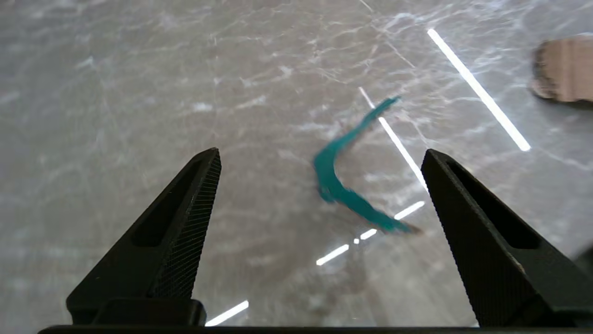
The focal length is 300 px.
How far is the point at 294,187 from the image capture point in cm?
22.9

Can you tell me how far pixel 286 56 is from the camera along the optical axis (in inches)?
10.83

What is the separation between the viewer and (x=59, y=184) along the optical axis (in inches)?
8.77

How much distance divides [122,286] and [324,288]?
158 millimetres

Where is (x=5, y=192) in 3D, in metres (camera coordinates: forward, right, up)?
(0.219, -0.213, -0.016)

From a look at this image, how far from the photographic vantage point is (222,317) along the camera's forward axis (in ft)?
0.639

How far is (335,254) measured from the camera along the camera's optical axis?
8.36 inches

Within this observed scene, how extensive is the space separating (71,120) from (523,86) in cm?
39.1

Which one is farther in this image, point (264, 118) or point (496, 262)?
point (264, 118)

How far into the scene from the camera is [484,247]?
0.281ft

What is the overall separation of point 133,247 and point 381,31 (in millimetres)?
291

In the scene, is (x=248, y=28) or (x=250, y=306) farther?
(x=248, y=28)

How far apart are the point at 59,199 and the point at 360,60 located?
268mm

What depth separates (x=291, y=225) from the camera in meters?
0.218

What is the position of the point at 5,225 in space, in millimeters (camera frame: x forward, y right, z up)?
(210, -206, -39)

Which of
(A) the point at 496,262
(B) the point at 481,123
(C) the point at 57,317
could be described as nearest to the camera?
(A) the point at 496,262

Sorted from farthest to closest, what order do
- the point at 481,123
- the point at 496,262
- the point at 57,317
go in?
the point at 481,123
the point at 57,317
the point at 496,262

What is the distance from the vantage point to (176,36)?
0.279 m

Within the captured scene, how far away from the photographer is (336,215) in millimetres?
223

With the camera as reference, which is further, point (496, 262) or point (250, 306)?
point (250, 306)

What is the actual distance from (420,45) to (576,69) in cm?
14.5

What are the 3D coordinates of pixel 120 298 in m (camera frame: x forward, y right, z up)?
(0.062, -0.037, -0.027)

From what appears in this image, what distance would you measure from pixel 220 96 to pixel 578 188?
0.982ft
